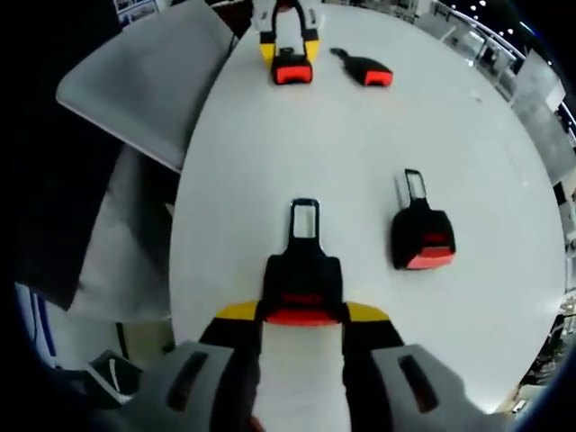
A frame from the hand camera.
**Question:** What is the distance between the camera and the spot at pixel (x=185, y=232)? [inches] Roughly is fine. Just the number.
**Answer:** 6

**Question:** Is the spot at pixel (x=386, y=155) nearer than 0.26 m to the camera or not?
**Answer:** Yes

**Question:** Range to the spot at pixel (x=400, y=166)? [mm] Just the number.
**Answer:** 160

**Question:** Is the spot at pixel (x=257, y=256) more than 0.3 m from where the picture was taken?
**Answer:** No

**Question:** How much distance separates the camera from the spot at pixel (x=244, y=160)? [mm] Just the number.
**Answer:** 164

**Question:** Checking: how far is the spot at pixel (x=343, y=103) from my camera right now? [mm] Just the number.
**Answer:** 189

